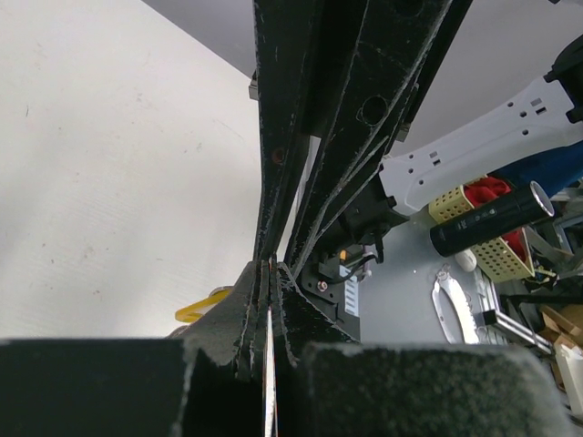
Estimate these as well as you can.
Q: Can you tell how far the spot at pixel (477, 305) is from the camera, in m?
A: 0.839 m
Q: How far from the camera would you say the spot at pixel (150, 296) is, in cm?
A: 38.5 cm
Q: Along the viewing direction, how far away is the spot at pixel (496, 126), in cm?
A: 40.6 cm
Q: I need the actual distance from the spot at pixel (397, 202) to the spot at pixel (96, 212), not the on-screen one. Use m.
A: 0.329 m
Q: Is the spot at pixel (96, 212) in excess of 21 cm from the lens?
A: Yes
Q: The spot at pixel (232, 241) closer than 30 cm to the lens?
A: No
